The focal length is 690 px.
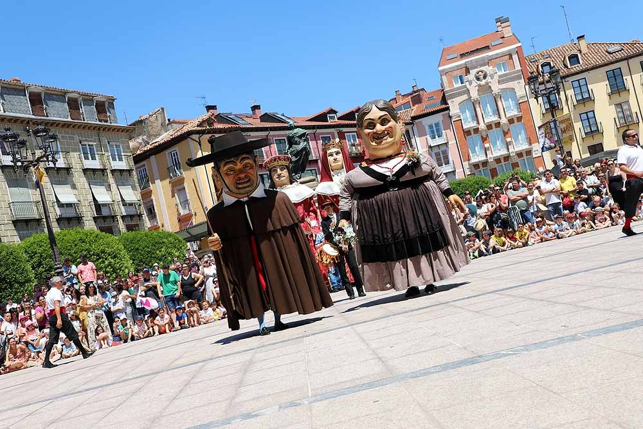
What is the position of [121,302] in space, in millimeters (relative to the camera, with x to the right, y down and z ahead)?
(-4520, 1988, 15555)

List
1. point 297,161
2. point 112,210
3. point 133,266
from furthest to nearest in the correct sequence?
1. point 112,210
2. point 133,266
3. point 297,161

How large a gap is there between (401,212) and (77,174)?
3745 centimetres

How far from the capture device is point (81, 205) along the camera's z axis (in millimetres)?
41656

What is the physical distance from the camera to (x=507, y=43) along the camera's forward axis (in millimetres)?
59469

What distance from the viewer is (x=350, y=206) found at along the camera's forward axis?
8.64m

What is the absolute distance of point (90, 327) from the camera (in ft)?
49.4

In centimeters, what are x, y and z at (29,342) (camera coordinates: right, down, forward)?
(-627, 275, 1480)

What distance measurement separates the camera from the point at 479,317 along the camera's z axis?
5.29 m

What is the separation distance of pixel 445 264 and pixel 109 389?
13.1 feet

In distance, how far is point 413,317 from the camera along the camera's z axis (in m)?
6.23

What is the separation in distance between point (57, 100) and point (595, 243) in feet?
127

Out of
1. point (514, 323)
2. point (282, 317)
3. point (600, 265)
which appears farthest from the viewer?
point (282, 317)

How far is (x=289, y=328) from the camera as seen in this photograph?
8.05 metres

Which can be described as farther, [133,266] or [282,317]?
[133,266]

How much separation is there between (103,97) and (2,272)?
19.8 metres

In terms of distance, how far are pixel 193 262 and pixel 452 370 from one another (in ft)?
50.2

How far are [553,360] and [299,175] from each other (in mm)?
11865

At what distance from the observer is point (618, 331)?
381 cm

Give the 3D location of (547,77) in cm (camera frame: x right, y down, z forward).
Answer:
(735, -445, 2241)

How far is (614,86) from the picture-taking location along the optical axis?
55969 millimetres

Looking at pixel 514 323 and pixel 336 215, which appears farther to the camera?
pixel 336 215

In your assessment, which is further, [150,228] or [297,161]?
[150,228]
